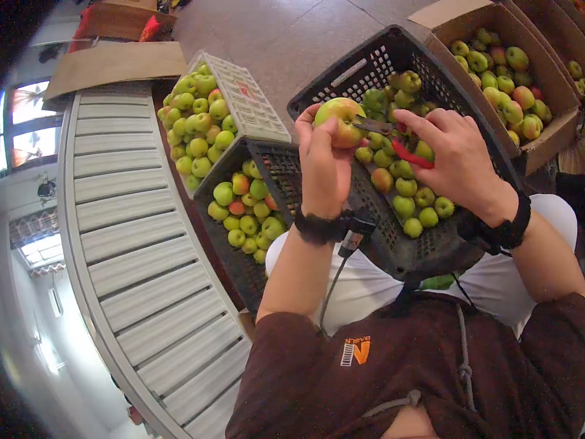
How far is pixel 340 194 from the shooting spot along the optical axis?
0.266m

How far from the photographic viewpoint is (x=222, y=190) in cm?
74.9

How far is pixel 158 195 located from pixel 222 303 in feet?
2.151

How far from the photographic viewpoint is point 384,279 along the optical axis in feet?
1.343

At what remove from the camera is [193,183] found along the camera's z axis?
793 millimetres

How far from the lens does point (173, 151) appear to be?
30.93 inches

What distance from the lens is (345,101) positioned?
234 millimetres

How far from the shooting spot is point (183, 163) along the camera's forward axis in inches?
28.81

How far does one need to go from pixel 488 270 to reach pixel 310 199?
1.199 feet

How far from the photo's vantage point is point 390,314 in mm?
321

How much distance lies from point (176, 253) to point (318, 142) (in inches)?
34.18

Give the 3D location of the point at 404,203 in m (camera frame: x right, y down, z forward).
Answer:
(0.332, -0.050, 0.613)

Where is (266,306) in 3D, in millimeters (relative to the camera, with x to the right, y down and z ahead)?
(-42, 133, 330)

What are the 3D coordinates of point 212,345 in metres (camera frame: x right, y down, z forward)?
(-0.329, 0.481, 0.739)

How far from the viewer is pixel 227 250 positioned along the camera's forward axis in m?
0.810
